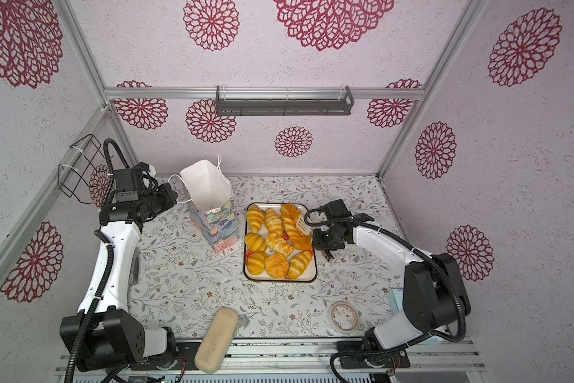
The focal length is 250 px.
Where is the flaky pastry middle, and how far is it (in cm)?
(278, 244), 95.3 cm
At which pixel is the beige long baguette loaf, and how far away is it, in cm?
(220, 329), 78.2 cm
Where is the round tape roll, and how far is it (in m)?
(343, 317), 0.834 m
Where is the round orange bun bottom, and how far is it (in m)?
(277, 265), 0.892 m
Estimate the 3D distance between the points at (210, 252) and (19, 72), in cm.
75.0
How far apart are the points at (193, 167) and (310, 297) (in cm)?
61.1
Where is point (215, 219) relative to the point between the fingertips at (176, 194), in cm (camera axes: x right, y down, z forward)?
12.0, 8.2, 1.5
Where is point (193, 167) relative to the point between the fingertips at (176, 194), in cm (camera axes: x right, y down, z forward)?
3.0, -9.8, 10.7
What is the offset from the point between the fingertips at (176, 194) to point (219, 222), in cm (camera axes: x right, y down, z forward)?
13.1, 9.5, 5.3
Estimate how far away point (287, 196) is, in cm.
116.8
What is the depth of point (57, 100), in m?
0.746
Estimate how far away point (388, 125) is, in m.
1.087
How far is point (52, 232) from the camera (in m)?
0.728
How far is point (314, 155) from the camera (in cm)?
121.5
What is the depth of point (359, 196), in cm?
115.9
